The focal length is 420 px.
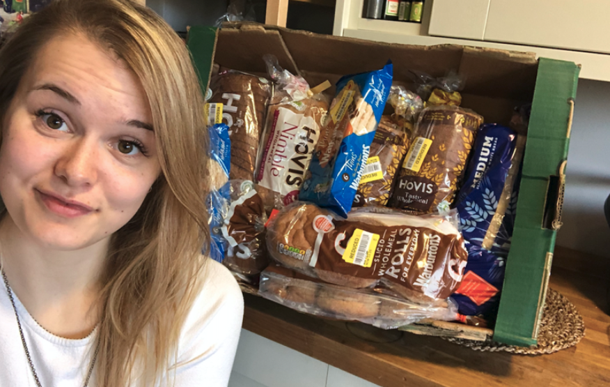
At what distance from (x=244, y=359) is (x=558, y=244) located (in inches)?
38.3

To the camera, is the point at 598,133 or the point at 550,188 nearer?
the point at 550,188

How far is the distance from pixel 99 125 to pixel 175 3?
1064 millimetres

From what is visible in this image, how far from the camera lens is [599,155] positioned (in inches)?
46.0

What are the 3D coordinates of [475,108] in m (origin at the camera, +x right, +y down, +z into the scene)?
(0.37, -0.18, 0.90)

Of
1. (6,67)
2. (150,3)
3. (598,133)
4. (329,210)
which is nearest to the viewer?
(6,67)

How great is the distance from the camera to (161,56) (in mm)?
563

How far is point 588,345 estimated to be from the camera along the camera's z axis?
33.3 inches

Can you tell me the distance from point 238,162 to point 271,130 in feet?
0.32

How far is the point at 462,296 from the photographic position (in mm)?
754

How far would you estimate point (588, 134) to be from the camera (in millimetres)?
1170

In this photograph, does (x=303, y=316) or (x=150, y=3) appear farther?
(x=150, y=3)

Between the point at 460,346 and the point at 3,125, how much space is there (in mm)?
845

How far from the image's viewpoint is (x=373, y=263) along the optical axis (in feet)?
2.31

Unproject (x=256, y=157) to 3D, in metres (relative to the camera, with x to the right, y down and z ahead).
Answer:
(-0.10, -0.08, 0.90)

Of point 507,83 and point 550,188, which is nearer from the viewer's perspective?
point 550,188

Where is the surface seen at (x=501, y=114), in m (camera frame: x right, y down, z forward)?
(0.41, -0.17, 0.88)

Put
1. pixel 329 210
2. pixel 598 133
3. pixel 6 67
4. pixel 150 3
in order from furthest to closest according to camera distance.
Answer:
pixel 150 3 → pixel 598 133 → pixel 329 210 → pixel 6 67

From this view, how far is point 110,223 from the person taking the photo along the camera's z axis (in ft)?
1.92

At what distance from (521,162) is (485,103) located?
18 cm

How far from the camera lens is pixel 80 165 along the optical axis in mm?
521

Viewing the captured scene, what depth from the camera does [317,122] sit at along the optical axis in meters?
0.89

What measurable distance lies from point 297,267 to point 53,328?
1.36 ft
